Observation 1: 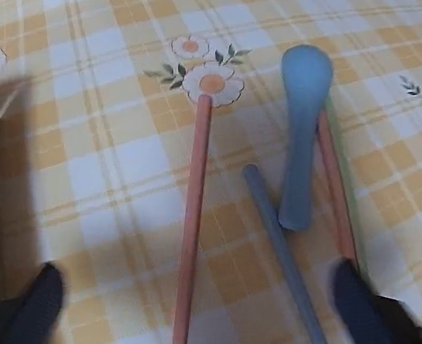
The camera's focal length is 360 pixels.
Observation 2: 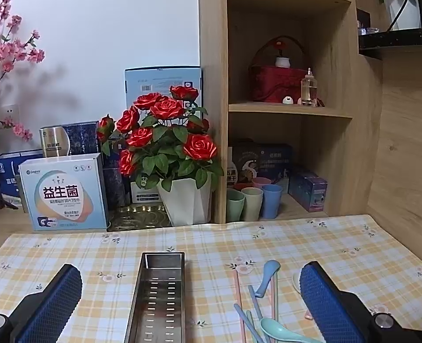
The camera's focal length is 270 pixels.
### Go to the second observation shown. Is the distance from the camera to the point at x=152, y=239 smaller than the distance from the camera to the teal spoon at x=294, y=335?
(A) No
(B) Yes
(A)

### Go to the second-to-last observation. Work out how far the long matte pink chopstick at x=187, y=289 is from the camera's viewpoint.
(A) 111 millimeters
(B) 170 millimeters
(B)

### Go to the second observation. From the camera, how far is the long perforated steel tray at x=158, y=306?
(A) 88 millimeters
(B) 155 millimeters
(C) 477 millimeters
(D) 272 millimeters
(C)

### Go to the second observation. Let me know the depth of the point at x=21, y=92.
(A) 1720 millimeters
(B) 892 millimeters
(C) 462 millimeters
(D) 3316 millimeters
(B)

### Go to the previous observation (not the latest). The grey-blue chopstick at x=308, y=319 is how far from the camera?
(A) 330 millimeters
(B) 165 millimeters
(B)

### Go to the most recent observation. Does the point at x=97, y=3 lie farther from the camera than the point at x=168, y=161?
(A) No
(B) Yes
(B)

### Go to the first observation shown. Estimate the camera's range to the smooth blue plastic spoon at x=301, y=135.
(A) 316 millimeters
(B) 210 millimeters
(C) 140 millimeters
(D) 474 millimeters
(B)

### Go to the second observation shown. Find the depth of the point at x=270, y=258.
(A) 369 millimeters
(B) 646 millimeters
(B)

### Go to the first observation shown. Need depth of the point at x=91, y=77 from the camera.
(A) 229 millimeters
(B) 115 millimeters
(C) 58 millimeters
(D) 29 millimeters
(A)

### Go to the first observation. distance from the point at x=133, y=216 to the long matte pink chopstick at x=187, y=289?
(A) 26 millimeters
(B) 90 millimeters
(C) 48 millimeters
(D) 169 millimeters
(C)

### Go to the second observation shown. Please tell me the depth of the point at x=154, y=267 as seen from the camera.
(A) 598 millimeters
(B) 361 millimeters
(A)

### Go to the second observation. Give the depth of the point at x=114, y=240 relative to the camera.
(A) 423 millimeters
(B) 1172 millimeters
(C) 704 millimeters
(C)

